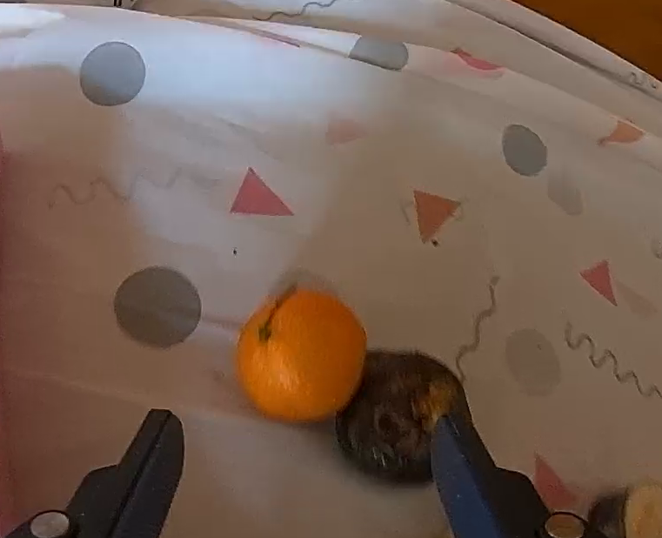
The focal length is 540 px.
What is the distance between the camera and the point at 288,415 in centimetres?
16.0

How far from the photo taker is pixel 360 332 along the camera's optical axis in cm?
16.4

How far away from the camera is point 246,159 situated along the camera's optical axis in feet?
0.746

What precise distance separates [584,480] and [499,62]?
261 millimetres

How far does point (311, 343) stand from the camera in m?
0.153

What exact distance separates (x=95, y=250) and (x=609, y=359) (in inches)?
9.26

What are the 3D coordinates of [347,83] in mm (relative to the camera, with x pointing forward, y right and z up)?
(256, 9, 93)

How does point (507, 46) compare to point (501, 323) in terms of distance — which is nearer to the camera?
point (501, 323)

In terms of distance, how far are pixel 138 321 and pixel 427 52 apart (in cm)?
20.1

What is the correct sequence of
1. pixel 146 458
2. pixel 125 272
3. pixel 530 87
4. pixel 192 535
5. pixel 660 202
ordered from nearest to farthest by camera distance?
pixel 146 458 → pixel 192 535 → pixel 125 272 → pixel 530 87 → pixel 660 202

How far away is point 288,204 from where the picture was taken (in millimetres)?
222

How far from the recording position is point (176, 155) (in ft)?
0.710

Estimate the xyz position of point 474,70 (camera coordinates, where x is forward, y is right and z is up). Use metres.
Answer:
(0.270, 0.079, 0.108)

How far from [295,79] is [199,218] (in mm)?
90

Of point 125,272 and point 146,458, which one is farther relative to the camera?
point 125,272

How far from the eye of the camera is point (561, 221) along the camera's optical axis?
0.276m

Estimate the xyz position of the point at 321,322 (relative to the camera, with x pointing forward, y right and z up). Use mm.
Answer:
(156, -3, -16)

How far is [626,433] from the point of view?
21.5 cm

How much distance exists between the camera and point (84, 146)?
20.5 centimetres

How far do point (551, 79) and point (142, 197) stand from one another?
0.931 feet

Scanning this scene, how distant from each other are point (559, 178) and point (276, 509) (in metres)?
0.239

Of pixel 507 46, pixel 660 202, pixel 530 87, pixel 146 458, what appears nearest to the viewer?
pixel 146 458

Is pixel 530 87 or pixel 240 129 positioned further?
pixel 530 87
